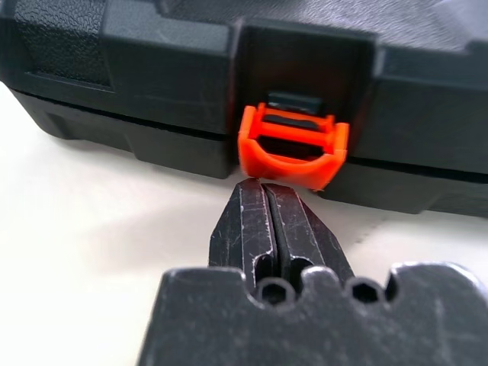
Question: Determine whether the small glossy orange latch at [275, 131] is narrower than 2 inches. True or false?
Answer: true

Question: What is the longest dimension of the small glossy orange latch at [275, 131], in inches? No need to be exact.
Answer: Somewhere around 1 inch.

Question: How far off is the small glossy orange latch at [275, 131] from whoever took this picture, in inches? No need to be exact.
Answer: Approximately 3 inches.

